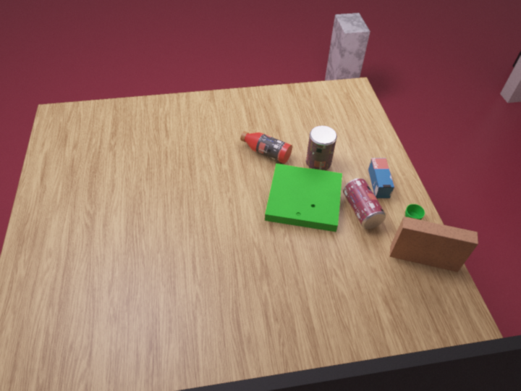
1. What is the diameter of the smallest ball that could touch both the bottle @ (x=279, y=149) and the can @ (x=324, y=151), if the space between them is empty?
Approximately 4 centimetres
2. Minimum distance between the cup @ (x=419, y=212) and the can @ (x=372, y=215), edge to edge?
Approximately 6 centimetres
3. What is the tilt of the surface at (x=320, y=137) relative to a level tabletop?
Approximately 1 deg
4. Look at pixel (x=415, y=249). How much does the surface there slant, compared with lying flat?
Approximately 90 deg
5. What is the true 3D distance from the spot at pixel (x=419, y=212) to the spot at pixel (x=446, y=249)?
Approximately 17 centimetres
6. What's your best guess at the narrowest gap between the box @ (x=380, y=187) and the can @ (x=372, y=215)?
Approximately 2 centimetres
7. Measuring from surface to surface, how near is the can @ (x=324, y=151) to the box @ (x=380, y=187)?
Approximately 10 centimetres
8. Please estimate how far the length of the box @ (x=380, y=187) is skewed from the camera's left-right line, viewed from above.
Approximately 89 deg
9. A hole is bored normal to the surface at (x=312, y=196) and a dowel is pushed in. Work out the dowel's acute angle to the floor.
Approximately 90 deg
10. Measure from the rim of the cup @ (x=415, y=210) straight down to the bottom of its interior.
Approximately 3 centimetres
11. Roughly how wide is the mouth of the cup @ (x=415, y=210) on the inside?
Approximately 4 centimetres
